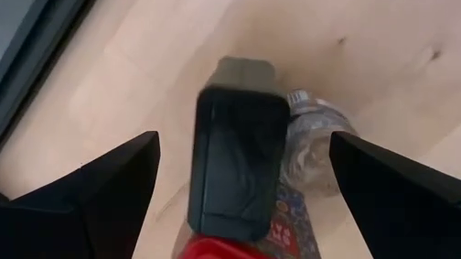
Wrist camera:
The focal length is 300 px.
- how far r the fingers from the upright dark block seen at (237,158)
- That's about 1.3 cm.
